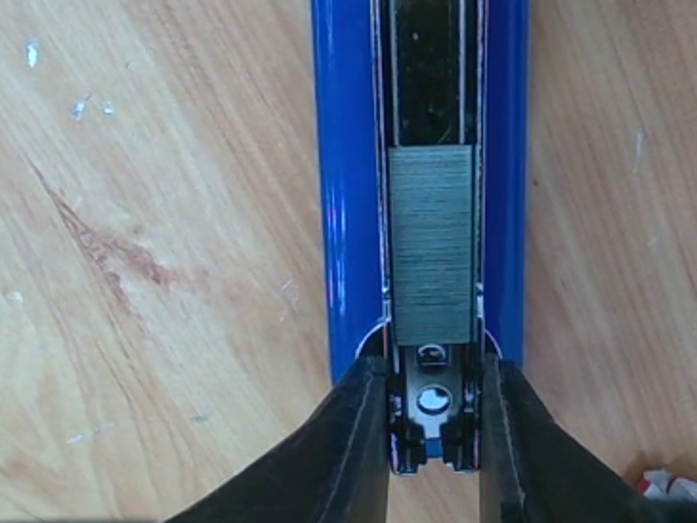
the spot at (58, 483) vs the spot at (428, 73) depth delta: 2.3 in
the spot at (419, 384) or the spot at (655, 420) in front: the spot at (419, 384)
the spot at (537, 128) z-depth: 5.6 in
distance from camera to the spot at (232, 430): 6.6 in
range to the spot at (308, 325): 6.2 in
